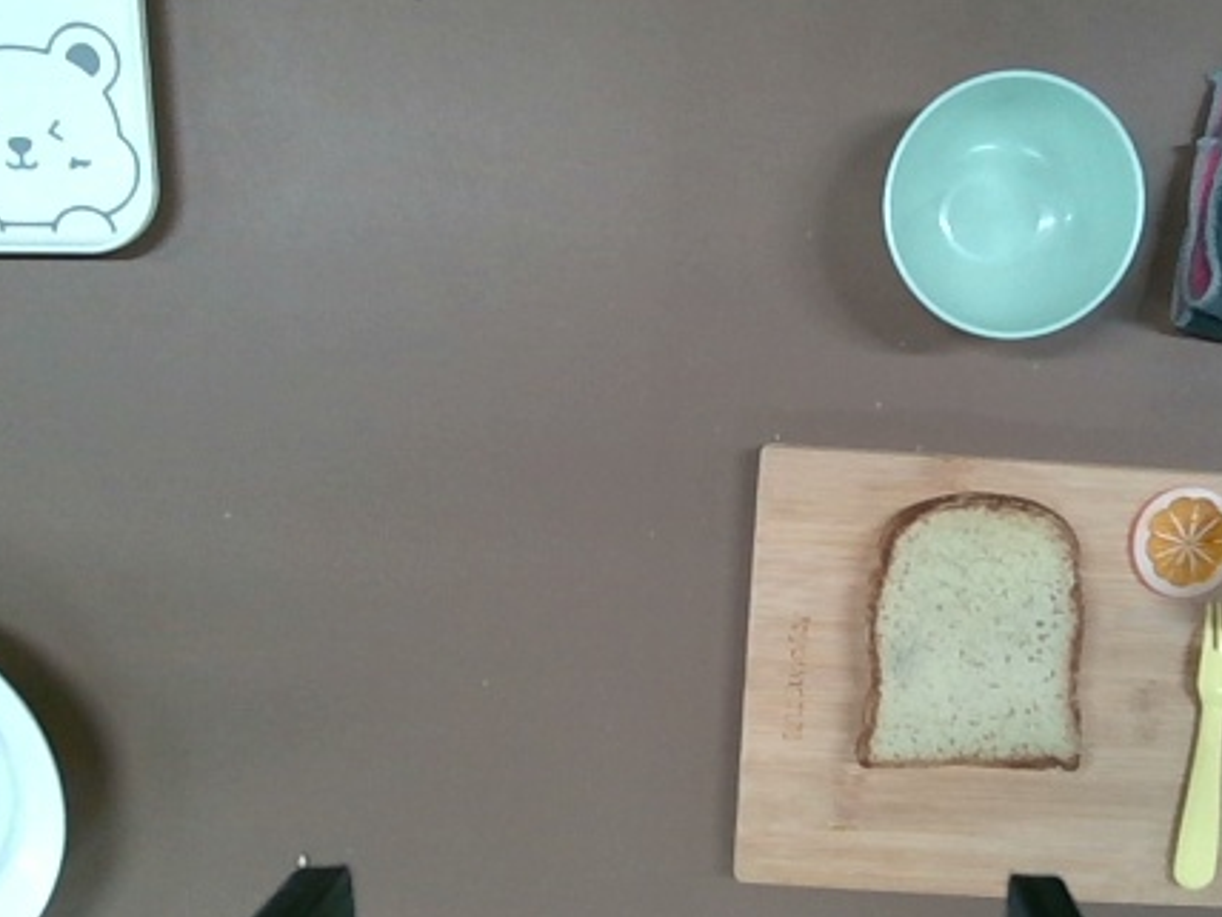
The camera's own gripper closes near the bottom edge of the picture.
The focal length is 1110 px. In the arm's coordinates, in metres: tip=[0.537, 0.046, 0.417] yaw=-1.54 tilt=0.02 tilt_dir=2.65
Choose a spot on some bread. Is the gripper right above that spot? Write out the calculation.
Bread: at (975, 595)
Where the gripper would land: (742, 507)
Error right in the picture ≈ 0.121 m
Error up in the picture ≈ -0.046 m
Picture right, in the arm's axes = (cos(yaw), sin(yaw)) = (cos(-1.54), sin(-1.54)) = (0.031, -1.000)
Picture up, in the arm's axes = (-sin(yaw), cos(yaw)) = (1.000, 0.031)
Move = error right * picture right + error up * picture up = 0.121 * (0.031, -1.000) + (-0.046) * (1.000, 0.031) = (-0.042, -0.122) m
New position = tip + move = (0.537, 0.046) + (-0.042, -0.122) = (0.495, -0.076) m
Length of the move = sqrt((-0.042)^2 + (-0.122)^2) = 0.129 m
Lined up (within 0.02 m)? 0.129 >= 0.02, so no
